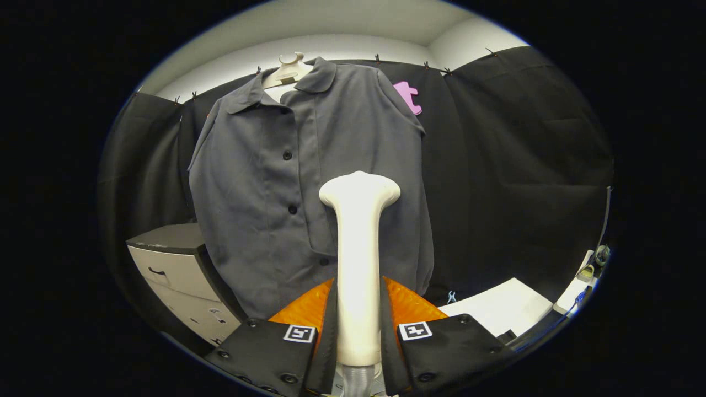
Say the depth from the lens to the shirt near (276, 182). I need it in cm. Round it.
27 centimeters
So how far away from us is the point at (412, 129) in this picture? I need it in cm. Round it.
26 centimeters
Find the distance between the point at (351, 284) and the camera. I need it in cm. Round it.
11 centimeters
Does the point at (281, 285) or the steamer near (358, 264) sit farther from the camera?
the point at (281, 285)
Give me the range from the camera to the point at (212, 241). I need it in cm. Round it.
25 centimeters
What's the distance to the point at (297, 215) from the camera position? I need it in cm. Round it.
28 centimeters
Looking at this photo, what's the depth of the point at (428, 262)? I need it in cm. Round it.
33 centimeters
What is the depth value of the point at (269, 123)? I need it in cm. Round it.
26 centimeters
